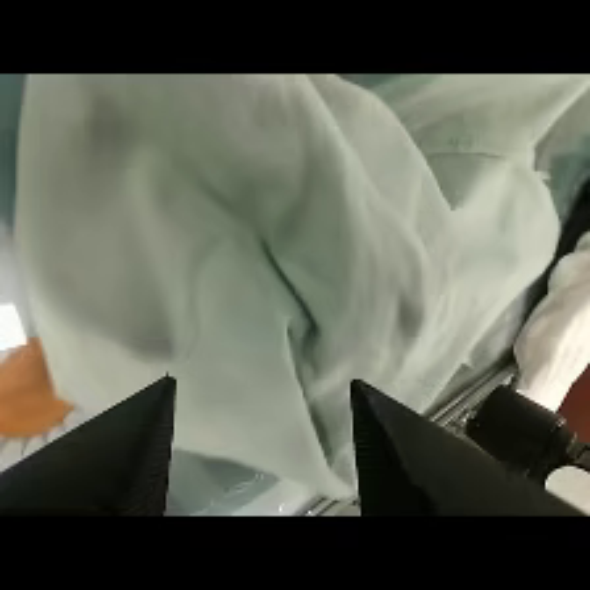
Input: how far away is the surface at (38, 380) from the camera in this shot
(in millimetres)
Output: 201mm
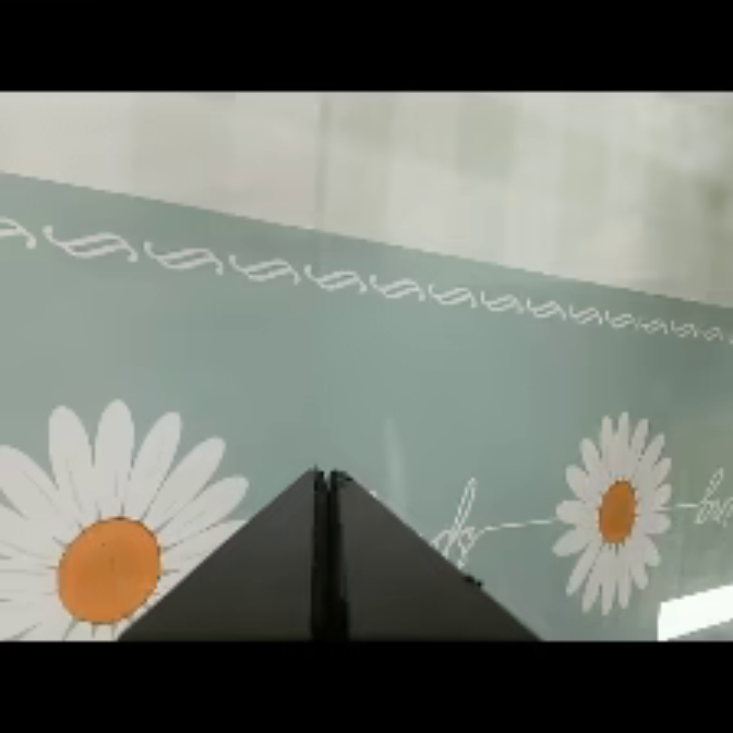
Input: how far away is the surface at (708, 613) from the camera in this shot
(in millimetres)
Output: 536mm
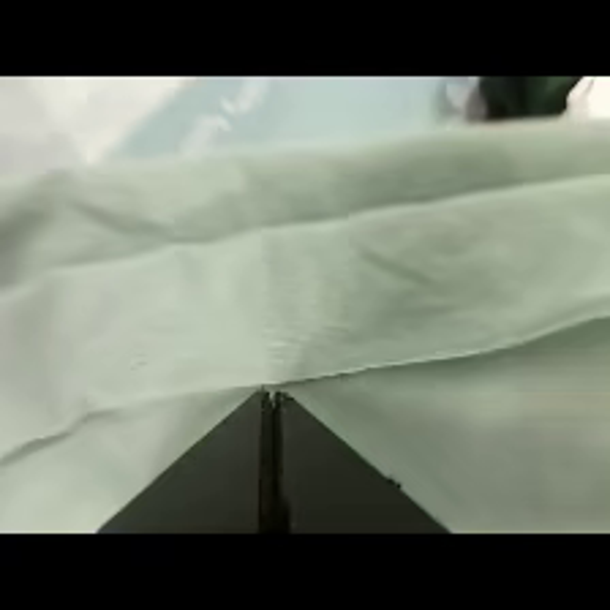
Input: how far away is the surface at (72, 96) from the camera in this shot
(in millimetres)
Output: 218mm
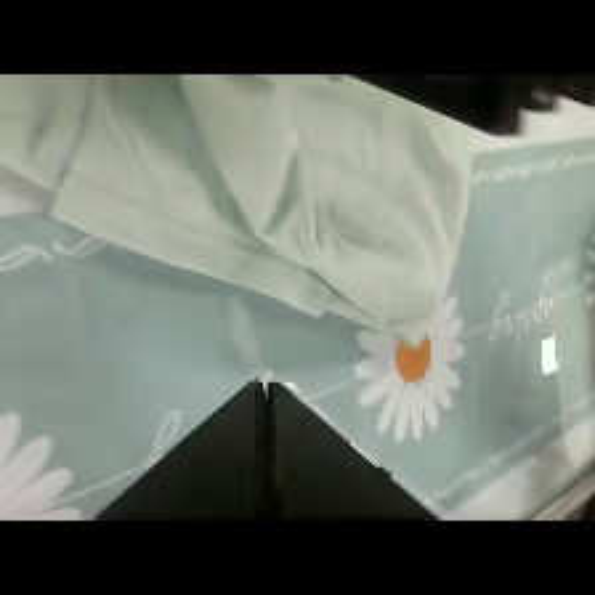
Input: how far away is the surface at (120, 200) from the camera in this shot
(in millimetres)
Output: 312mm
